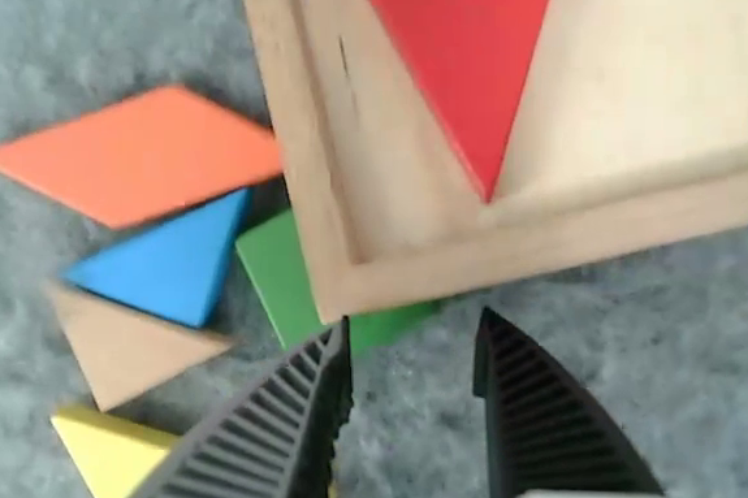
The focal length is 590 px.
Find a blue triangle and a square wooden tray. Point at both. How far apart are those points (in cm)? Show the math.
Blue triangle: pixel (165, 267), depth ~ 13.4 cm
Square wooden tray: pixel (582, 230), depth ~ 11.8 cm
Offset across the image ~ 9.1 cm
Depth offset = 13.4 - 11.8 = 1.6 cm
Total distance = sqrt(offset across the image**2 + depth offset**2) = sqrt(9.1**2 + 1.6**2) = 9.2 cm
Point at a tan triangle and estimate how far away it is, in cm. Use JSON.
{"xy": [121, 341], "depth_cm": 13.9}
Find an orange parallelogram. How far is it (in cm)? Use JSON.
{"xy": [141, 154], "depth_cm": 13.2}
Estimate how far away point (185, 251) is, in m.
0.134
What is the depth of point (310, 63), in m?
0.126
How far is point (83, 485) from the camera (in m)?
0.149
